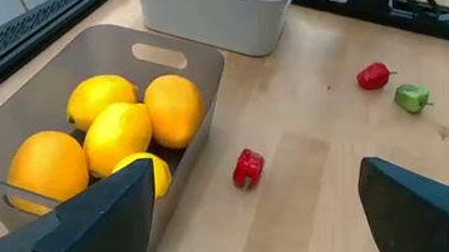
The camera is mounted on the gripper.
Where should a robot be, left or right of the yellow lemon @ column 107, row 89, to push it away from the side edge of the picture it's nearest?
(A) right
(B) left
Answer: B
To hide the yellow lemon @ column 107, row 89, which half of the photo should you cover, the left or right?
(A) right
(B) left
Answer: B
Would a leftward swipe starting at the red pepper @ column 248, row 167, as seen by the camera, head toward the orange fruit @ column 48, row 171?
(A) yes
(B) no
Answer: A
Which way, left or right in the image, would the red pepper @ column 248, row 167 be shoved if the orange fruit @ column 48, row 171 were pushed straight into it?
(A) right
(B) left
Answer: A
